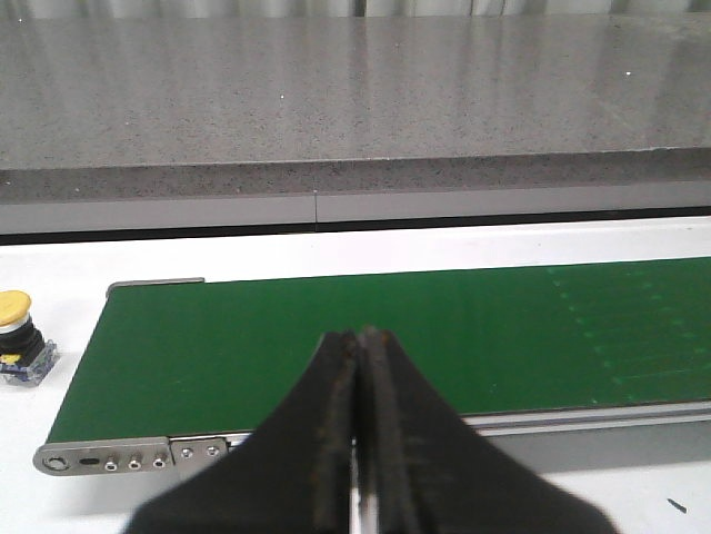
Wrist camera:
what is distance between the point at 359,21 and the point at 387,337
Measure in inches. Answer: 41.6 inches
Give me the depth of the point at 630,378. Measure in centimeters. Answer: 37.2 centimeters
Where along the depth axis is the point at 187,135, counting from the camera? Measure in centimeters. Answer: 63.5 centimeters
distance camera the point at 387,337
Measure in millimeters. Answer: 110 millimeters
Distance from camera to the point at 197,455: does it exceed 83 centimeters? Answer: No
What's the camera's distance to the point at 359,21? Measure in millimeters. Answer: 1066 millimeters
